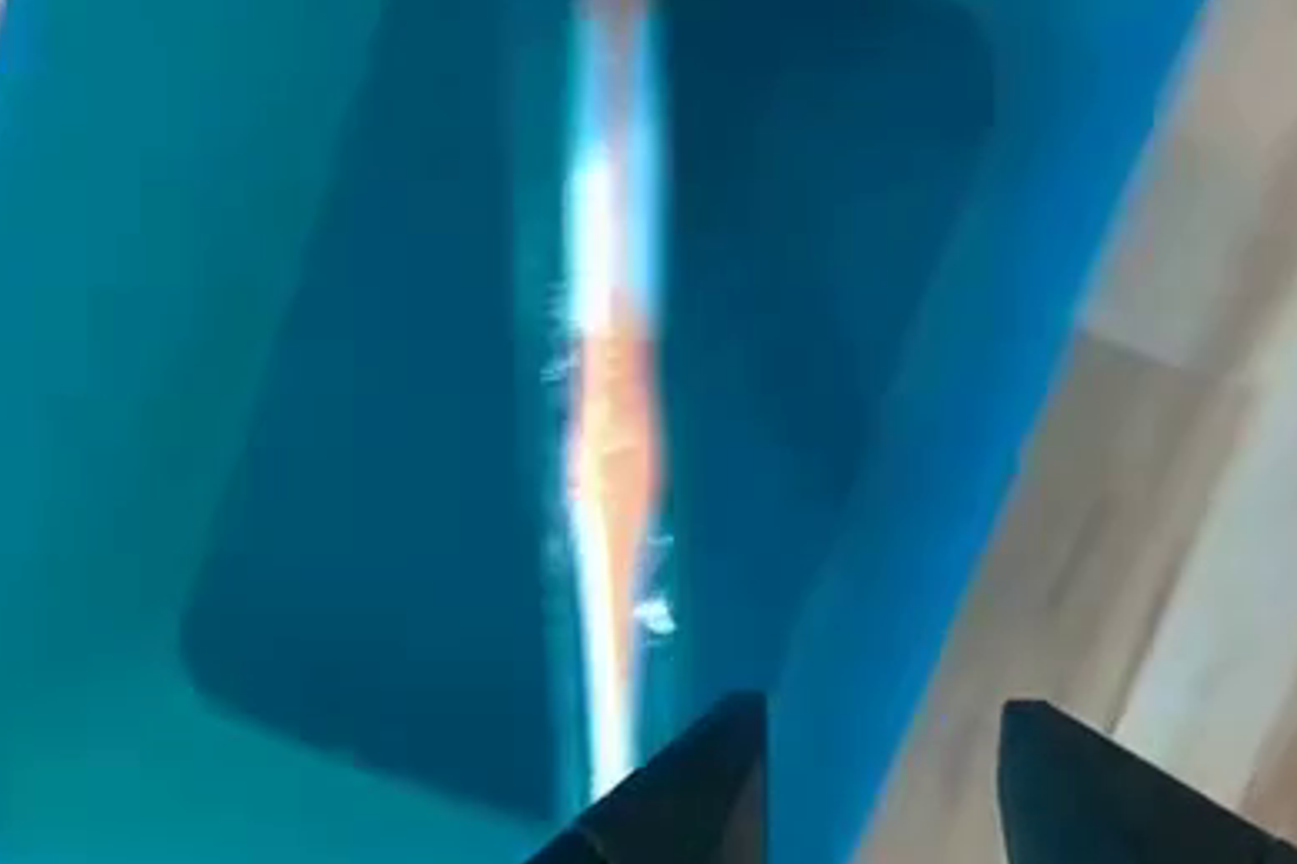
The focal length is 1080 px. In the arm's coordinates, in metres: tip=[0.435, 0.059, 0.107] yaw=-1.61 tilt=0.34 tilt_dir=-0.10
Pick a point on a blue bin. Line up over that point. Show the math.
Blue bin: at (185, 735)
Where the gripper would land: (835, 678)
Offset right in the image ≈ -0.116 m
Offset up in the image ≈ -0.010 m
Image right, in the arm's axes = (cos(yaw), sin(yaw)) = (cos(-1.61), sin(-1.61)) = (-0.039, -0.999)
Image up, in the arm's axes = (-sin(yaw), cos(yaw)) = (0.999, -0.039)
Move = offset right * image right + offset up * image up = -0.116 * (-0.039, -0.999) + (-0.010) * (0.999, -0.039) = (-0.005, 0.116) m
New position = tip + move = (0.435, 0.059) + (-0.005, 0.116) = (0.430, 0.175) m
Distance to move = sqrt((-0.005)^2 + 0.116^2) = 0.116 m
Lined up before the move (within 0.02 m)? 0.116 >= 0.02, so no
